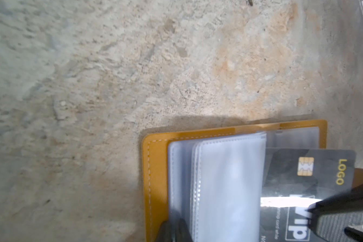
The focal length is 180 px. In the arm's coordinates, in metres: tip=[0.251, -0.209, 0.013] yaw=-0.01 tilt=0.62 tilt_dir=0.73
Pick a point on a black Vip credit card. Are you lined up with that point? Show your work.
Black Vip credit card: pixel (301, 178)
Going straight down, the gripper lands at: (172, 224)
Error right in the image ≈ 0.084 m
Error up in the image ≈ 0.016 m
Image right, in the arm's axes = (cos(yaw), sin(yaw)) = (cos(-0.01), sin(-0.01)) = (1.000, -0.010)
Image up, in the arm's axes = (-sin(yaw), cos(yaw)) = (0.010, 1.000)
Move = error right × image right + error up × image up = 0.084 × (1.000, -0.010) + 0.016 × (0.010, 1.000) = (0.084, 0.015) m
Goal = tip + move = (0.251, -0.209) + (0.084, 0.015) = (0.335, -0.194) m
Distance to move = √(0.084² + 0.015²) = 0.085 m
Lined up (within 0.02 m)? 0.085 ≥ 0.02, so no
